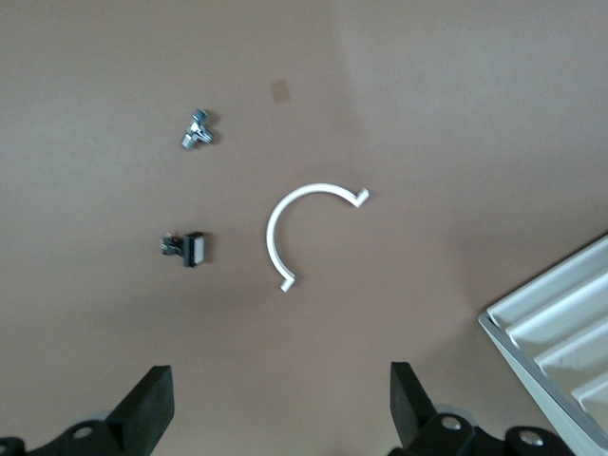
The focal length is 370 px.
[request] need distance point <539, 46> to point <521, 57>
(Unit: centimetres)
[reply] 2.7 centimetres.
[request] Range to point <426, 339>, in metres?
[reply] 0.600 metres.
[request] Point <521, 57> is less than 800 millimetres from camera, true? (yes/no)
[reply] Yes.
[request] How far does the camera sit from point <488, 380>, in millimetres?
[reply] 612 millimetres.
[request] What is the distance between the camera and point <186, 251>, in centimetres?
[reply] 55.0 centimetres.
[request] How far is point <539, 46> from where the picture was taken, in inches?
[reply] 19.9 inches.
